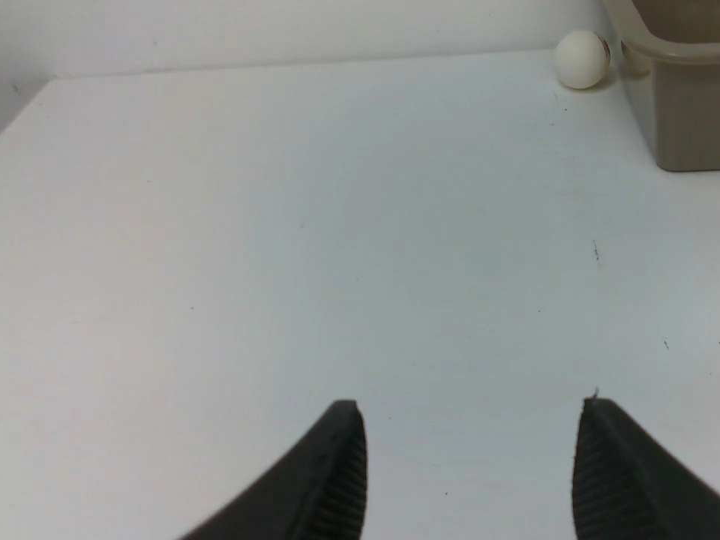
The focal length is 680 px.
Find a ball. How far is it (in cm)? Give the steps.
Location: (581, 59)
Edges: (582, 30), (582, 89)
Span in pixels = 89 - 30 = 59 px
Physical span ~ 4.2 cm
Depth = focal length * physical span / span in pixels = 680 * 4.2 / 59 = 48.4 cm
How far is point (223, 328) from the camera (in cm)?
34.2
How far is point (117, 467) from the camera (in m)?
0.282
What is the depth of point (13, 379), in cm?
32.2
